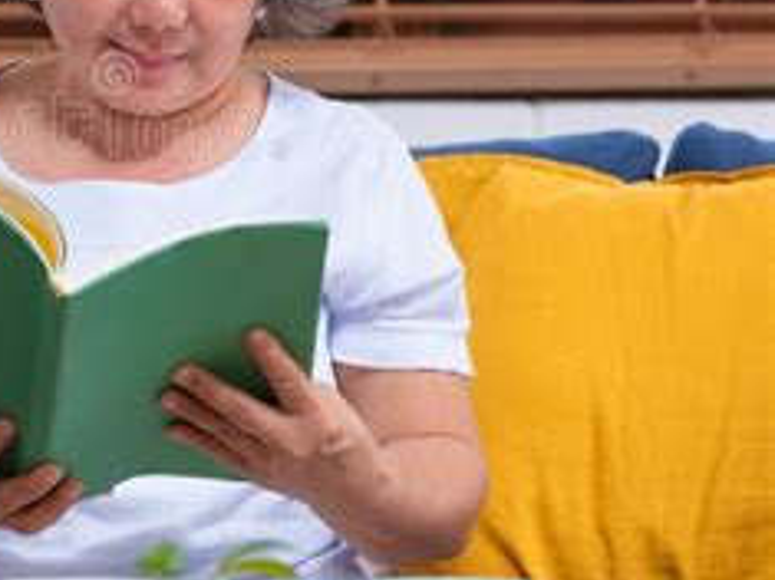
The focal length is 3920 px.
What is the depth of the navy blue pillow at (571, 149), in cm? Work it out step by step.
Edges: (419, 147), (657, 174)
Real span ~ 22.1 cm
Span in the image = sqrt((657 - 419)**2 + (174 - 147)**2) = 240 px
Depth = focal length * real span / span in the image = 3920 * 22.1 / 240 = 361.0 cm
